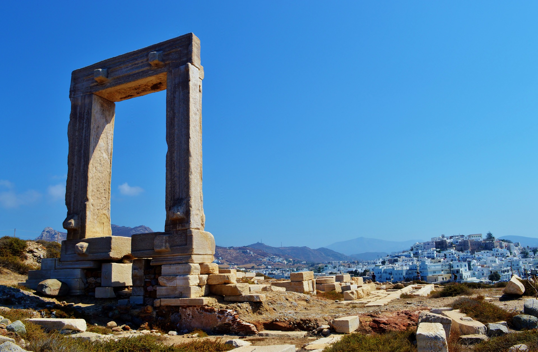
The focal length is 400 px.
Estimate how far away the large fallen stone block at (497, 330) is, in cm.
649.2
